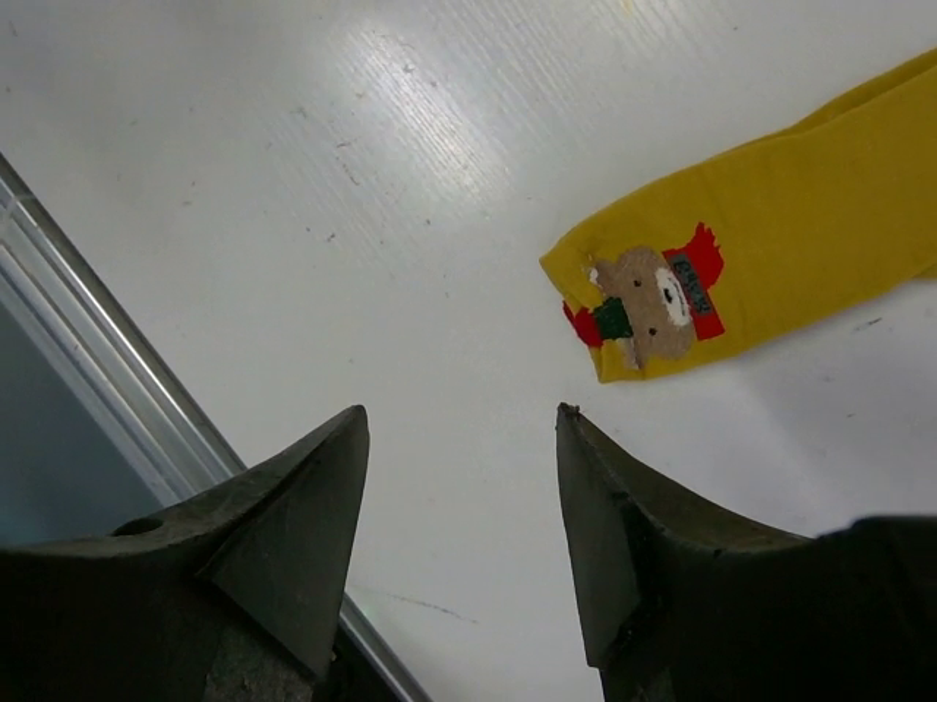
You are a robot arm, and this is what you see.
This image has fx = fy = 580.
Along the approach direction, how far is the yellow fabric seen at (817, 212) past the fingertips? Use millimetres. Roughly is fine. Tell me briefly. Around 106mm to go.
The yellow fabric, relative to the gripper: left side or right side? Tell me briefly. Hmm, right.
